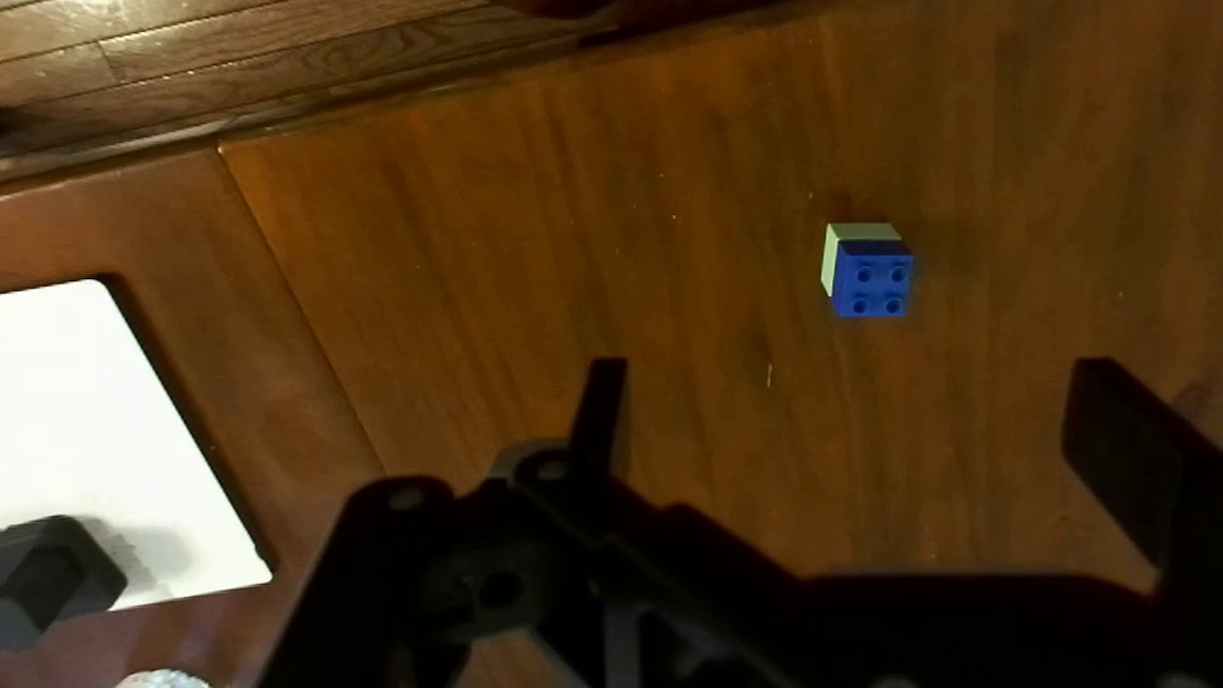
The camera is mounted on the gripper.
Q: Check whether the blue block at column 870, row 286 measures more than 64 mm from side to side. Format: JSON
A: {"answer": false}
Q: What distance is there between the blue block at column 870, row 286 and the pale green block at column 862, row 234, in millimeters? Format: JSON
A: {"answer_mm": 30}
